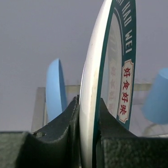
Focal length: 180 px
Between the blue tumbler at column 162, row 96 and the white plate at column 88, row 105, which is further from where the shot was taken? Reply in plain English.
It would be the blue tumbler.
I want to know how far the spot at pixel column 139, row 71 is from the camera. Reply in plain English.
The spot at pixel column 139, row 71 sits about 24.2 inches away.
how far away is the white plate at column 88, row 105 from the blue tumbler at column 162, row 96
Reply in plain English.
14.5 inches
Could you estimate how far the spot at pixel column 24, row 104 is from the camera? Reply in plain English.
Its depth is about 24.3 inches.
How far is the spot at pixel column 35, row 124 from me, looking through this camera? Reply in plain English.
I'd estimate 13.2 inches.
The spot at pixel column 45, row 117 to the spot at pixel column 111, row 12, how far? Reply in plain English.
Around 11.4 inches.
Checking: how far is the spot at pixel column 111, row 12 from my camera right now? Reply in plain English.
Roughly 4.3 inches from the viewpoint.
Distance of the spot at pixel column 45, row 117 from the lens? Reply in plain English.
Roughly 14.1 inches.
